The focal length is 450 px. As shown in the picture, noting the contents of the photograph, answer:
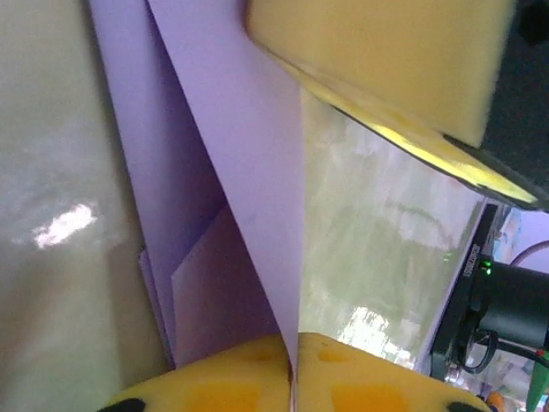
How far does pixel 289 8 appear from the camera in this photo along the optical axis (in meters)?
0.07

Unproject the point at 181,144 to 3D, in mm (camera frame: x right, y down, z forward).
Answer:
(-14, -9, 68)

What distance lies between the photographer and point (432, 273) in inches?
10.53

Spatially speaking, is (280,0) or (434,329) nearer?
(280,0)

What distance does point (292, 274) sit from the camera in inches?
3.48

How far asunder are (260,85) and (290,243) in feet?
0.10

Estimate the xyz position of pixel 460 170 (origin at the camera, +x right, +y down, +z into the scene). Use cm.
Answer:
(3.8, -0.7, 9.1)

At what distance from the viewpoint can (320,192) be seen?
0.383 ft

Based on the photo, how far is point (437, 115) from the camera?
0.06m

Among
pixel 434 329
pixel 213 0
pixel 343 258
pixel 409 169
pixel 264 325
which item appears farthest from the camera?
pixel 434 329

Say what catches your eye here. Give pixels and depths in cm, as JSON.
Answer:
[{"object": "folded lavender paper", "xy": [221, 105], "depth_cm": 7.0}]

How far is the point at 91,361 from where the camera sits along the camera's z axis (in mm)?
65

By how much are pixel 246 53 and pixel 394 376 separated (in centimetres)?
5.7

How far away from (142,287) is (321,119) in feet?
0.20

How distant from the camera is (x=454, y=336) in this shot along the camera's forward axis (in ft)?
1.08

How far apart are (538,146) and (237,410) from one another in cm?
5.8

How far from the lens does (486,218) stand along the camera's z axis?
423 mm

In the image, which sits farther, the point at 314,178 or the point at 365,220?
the point at 365,220
